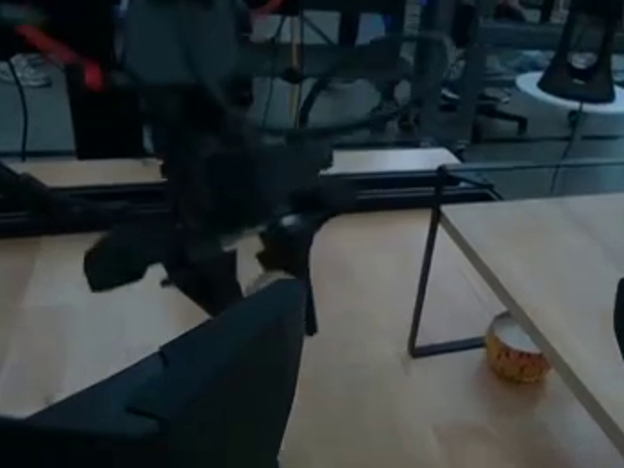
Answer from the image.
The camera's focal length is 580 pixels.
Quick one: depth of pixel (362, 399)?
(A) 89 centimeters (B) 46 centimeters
B
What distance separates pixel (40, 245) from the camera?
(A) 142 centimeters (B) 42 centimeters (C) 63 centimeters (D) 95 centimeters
C
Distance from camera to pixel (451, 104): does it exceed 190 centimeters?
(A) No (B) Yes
B
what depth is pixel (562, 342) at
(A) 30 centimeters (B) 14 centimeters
A
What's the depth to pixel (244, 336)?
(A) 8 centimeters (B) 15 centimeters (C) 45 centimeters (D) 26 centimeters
A
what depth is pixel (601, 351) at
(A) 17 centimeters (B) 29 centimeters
B
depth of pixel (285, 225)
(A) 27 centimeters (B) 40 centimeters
B
